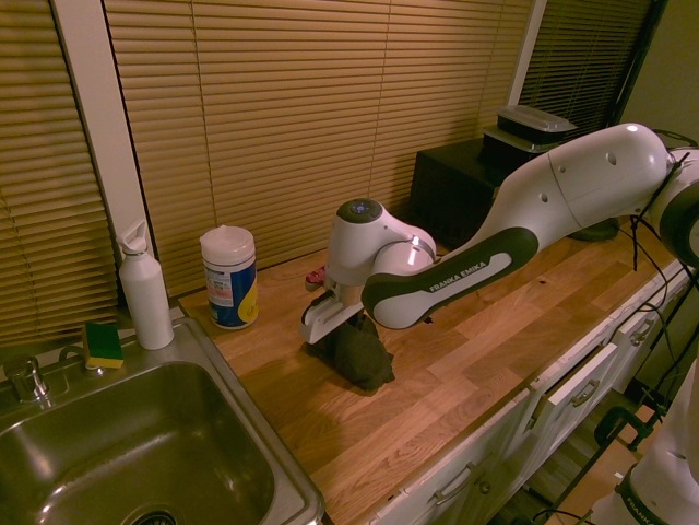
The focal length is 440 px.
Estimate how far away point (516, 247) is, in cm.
54.2
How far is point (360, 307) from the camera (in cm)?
84.5
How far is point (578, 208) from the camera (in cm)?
52.6
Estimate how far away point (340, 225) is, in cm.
67.1
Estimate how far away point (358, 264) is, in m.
0.696
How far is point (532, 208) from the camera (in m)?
0.539
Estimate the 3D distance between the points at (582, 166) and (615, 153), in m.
0.035
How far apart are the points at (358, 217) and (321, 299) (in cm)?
16.8
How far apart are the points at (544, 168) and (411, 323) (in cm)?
27.0
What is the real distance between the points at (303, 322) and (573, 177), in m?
0.476
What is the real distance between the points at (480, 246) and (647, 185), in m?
0.194
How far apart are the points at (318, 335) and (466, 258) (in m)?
0.328
